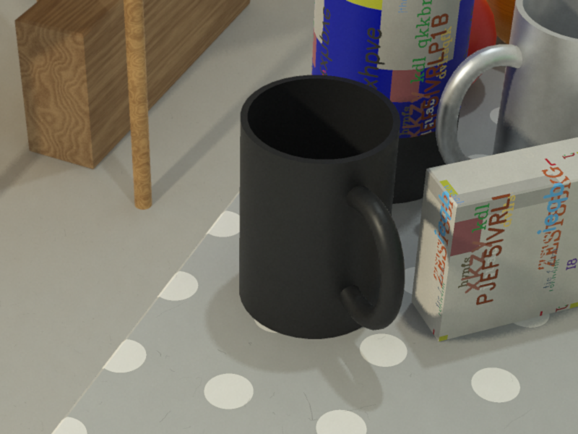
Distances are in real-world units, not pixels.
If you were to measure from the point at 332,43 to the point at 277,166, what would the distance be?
112mm

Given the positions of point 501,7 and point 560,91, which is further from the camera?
point 501,7

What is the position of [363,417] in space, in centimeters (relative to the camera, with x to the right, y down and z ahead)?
(3.1, 8.3, 54.6)

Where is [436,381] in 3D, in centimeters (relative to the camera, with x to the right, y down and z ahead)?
(6.3, 7.0, 56.3)

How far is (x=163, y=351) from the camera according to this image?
57.3cm

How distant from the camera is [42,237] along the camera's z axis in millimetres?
2043

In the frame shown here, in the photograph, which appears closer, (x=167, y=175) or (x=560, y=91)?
(x=560, y=91)

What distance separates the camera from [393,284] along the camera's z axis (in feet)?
1.72

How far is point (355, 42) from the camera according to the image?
24.00 inches

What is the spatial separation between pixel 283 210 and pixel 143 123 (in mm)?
1488

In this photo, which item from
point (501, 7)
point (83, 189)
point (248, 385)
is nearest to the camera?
point (248, 385)

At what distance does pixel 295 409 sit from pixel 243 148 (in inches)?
4.35

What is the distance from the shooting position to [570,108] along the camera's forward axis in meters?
0.60

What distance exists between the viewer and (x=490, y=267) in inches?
22.25

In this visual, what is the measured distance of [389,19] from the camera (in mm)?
597

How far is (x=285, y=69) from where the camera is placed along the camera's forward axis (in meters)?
2.46

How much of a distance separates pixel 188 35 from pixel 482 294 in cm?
188.0
